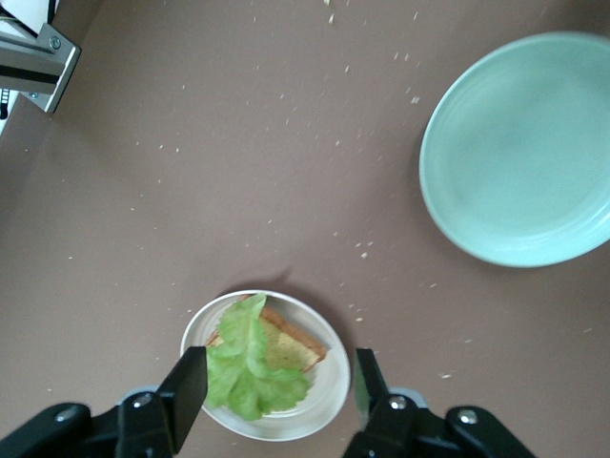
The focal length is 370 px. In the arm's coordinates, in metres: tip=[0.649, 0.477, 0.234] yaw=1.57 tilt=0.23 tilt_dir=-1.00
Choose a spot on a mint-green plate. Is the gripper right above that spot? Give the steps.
Mint-green plate: at (518, 142)
Where the gripper would land: (338, 234)
Gap right in the image ≈ 0.165 m
Gap up in the image ≈ 0.094 m
Image right, in the arm's axes = (cos(yaw), sin(yaw)) = (cos(1.57), sin(1.57)) = (0.001, 1.000)
Image up, in the arm's axes = (-sin(yaw), cos(yaw)) = (-1.000, 0.001)
Move = gap right × image right + gap up × image up = 0.165 × (0.001, 1.000) + 0.094 × (-1.000, 0.001) = (-0.094, 0.165) m
Goal = tip + move = (0.649, 0.477) + (-0.094, 0.165) = (0.555, 0.642) m
Distance to move = √((-0.094)² + 0.165²) = 0.190 m
Lined up (within 0.02 m)? 0.190 ≥ 0.02, so no
